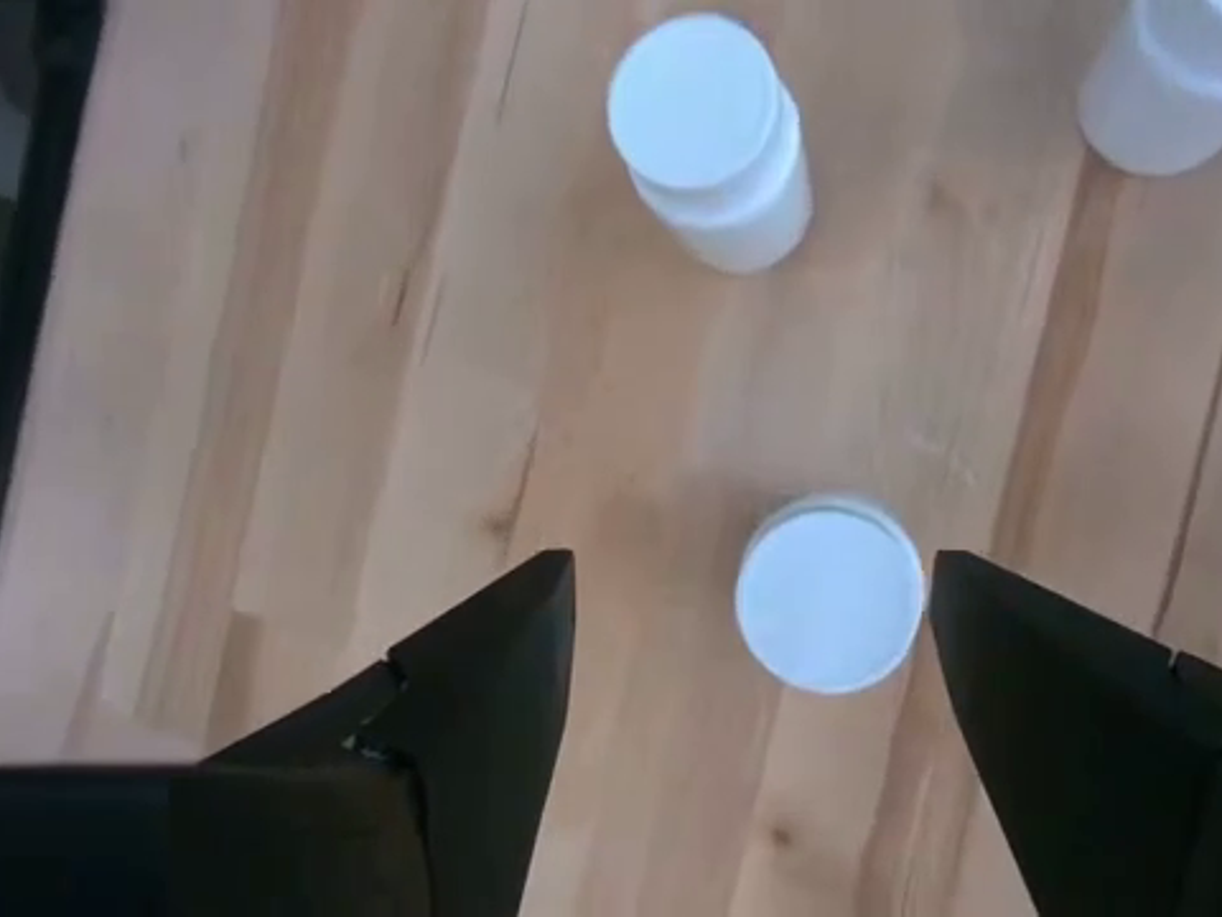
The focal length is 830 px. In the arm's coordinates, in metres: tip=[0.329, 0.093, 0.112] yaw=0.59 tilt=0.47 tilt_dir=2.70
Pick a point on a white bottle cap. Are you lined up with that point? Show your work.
White bottle cap: at (831, 582)
Spot straight below the gripper: (816, 561)
Offset right in the picture ≈ 0.004 m
Offset up in the picture ≈ -0.004 m
Picture right, in the arm's axes = (cos(yaw), sin(yaw)) = (cos(0.59), sin(0.59)) = (0.831, 0.556)
Picture up, in the arm's axes = (-sin(yaw), cos(yaw)) = (-0.556, 0.831)
Move = offset right * picture right + offset up * picture up = 0.004 * (0.831, 0.556) + (-0.004) * (-0.556, 0.831) = (0.006, -0.001) m
New position = tip + move = (0.329, 0.093) + (0.006, -0.001) = (0.335, 0.092) m
Distance to move = sqrt(0.006^2 + (-0.001)^2) = 0.006 m
Lined up (within 0.02 m)? 0.006 < 0.02, so yes
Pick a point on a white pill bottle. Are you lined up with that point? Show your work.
White pill bottle: at (1202, 59)
Spot straight below the gripper: (816, 561)
Offset right in the picture ≈ 0.075 m
Offset up in the picture ≈ 0.097 m
Picture right, in the arm's axes = (cos(yaw), sin(yaw)) = (cos(0.59), sin(0.59)) = (0.831, 0.556)
Picture up, in the arm's axes = (-sin(yaw), cos(yaw)) = (-0.556, 0.831)
Move = offset right * picture right + offset up * picture up = 0.075 * (0.831, 0.556) + 0.097 * (-0.556, 0.831) = (0.008, 0.122) m
New position = tip + move = (0.329, 0.093) + (0.008, 0.122) = (0.337, 0.215) m
Distance to move = sqrt(0.008^2 + 0.122^2) = 0.122 m
Lined up (within 0.02 m)? 0.122 >= 0.02, so no
